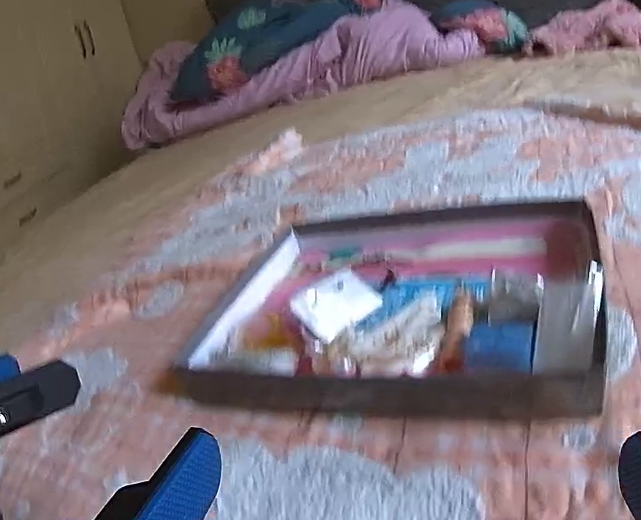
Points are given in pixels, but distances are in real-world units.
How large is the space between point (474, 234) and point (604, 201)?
147mm

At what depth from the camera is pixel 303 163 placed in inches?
34.08

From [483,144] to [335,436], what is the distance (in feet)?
1.769

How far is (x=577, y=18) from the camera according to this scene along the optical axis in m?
1.289

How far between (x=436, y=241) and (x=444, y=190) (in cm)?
14.0

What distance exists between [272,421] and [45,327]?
47.2 centimetres

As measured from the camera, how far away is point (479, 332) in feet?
0.978

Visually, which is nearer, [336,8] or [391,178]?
[391,178]

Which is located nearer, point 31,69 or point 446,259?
point 446,259

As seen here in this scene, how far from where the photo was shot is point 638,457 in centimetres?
8.5

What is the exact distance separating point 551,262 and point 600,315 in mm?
129

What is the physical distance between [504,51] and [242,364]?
4.805 ft

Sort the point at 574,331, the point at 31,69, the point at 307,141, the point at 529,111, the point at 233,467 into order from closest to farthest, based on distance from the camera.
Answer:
the point at 574,331 < the point at 233,467 < the point at 529,111 < the point at 307,141 < the point at 31,69

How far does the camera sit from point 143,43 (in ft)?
9.160

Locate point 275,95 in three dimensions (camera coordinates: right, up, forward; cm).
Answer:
(-17.0, 56.1, 164.0)

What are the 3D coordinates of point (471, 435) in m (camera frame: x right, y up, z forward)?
(0.086, -0.102, 0.266)

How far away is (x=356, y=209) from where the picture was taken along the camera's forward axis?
602 mm

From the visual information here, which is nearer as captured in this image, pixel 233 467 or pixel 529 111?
pixel 233 467

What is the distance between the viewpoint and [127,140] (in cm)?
177.7

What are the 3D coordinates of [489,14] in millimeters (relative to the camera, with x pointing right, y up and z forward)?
(512, 817, 1417)

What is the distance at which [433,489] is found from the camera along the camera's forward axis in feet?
0.803

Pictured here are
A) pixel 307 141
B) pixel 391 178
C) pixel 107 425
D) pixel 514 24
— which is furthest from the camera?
pixel 514 24

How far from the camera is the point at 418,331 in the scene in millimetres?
322
